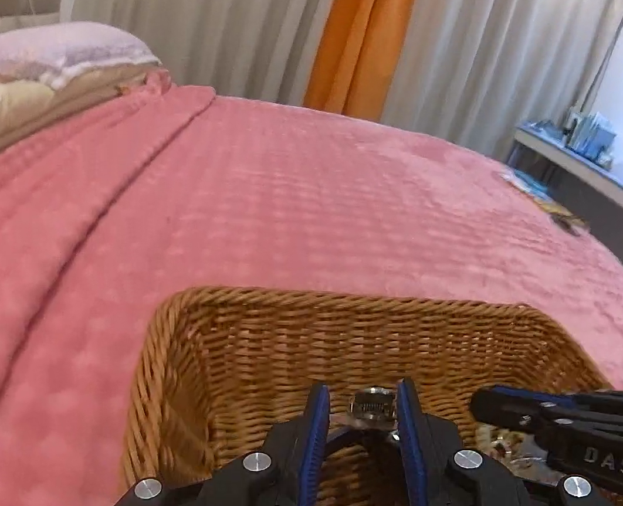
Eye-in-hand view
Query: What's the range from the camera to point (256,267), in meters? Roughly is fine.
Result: 0.32 m
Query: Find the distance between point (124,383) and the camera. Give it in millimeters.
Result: 189 mm
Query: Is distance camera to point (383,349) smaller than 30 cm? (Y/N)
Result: Y
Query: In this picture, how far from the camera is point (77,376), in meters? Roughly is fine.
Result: 0.18 m
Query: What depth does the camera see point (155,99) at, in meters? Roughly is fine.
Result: 0.86 m
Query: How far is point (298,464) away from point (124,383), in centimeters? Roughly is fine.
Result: 16 cm
